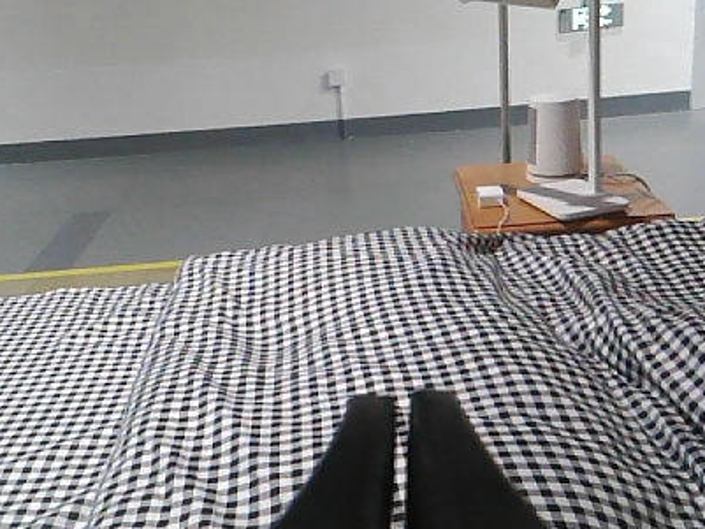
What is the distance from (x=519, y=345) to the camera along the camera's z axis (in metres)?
1.001

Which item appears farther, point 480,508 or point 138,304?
point 138,304

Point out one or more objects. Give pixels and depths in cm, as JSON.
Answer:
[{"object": "bed", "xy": [628, 340], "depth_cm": 102.4}, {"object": "nightstand", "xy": [519, 217], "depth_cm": 170.2}]

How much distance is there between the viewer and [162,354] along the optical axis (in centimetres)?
114.5

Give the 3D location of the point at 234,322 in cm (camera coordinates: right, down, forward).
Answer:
(-16.2, 8.1, 121.8)

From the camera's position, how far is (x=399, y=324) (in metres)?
1.097

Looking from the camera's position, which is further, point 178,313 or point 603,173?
point 603,173

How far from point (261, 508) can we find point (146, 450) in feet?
0.583

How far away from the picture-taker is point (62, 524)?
921mm

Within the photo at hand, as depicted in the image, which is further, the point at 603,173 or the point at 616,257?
the point at 603,173

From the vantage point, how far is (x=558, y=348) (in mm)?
1020

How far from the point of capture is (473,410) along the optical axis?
2.861 feet

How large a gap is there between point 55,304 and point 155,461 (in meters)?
0.708

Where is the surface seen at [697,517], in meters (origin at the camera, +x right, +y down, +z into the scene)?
(0.303, 0.223, 0.759)

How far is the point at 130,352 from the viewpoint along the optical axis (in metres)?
1.290

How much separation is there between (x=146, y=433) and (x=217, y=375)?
13.7 cm

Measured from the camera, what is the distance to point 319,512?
8.4 centimetres

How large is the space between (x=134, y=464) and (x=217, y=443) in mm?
82
